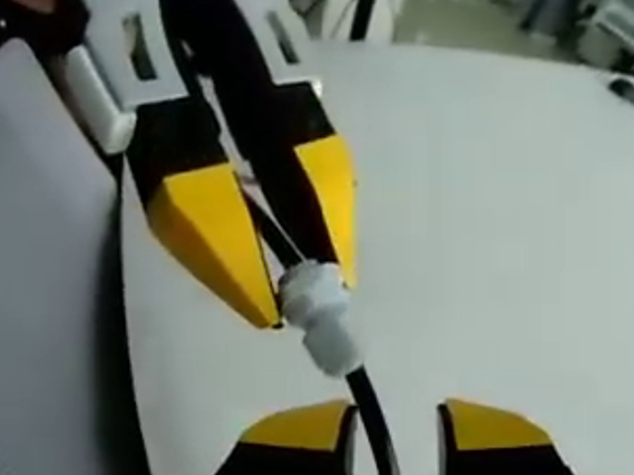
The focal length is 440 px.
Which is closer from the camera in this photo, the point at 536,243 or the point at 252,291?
the point at 252,291

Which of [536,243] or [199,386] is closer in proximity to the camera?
[199,386]

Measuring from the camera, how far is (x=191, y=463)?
0.792 feet

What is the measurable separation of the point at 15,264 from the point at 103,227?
11.6cm

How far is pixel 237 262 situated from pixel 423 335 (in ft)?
0.816

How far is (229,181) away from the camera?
0.114 m

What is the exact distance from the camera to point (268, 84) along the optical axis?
134 mm

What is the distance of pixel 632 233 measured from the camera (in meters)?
0.454

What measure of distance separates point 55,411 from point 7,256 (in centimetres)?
9.7

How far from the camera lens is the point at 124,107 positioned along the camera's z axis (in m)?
0.105

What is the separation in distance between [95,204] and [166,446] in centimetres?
20.5

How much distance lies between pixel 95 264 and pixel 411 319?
0.252 m

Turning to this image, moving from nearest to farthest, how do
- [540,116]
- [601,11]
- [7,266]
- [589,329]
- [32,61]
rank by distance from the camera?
[7,266]
[32,61]
[589,329]
[540,116]
[601,11]

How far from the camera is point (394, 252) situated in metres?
0.379

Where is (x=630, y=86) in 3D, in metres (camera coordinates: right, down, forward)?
(0.689, -0.323, 0.757)

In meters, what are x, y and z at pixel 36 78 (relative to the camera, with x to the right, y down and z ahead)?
(-0.219, -0.111, 0.273)

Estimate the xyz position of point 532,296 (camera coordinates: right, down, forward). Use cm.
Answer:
(19.5, 5.8, 36.9)

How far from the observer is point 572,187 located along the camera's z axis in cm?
49.3

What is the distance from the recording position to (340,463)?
81mm

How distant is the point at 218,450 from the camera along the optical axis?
250 mm

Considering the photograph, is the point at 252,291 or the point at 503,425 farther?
the point at 252,291

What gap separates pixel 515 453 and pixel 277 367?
0.235 meters

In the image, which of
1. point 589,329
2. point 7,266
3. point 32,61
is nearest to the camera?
point 7,266
